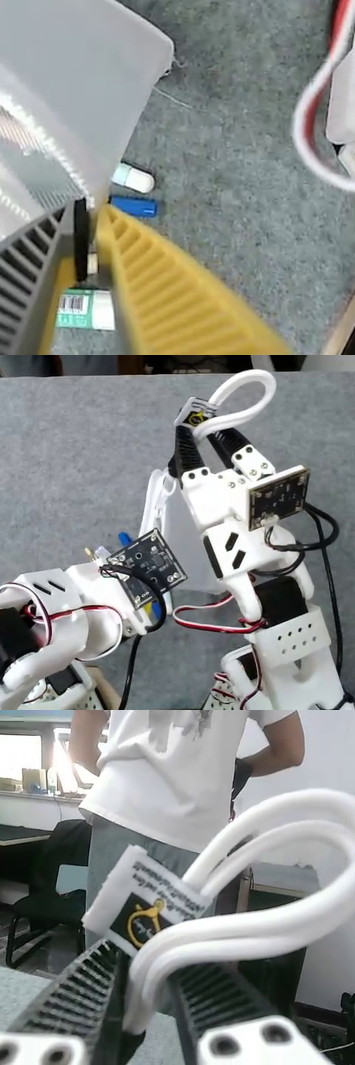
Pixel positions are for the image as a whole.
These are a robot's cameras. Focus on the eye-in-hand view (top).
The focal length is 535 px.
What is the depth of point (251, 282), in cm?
28.6
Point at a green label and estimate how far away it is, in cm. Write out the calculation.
Position in the image: (80, 308)
Edge pixels: (85, 328), (88, 288)
Apparent size = √((88 - 85)² + (328 - 288)²) = 40 px
Physical size ≈ 2.0 cm
Distance from the camera = focal length · physical size / apparent size = 535 · 2.0 / 40 = 26.8 cm
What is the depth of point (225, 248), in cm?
29.0
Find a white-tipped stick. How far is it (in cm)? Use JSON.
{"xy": [132, 176], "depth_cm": 29.6}
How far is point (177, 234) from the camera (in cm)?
29.4
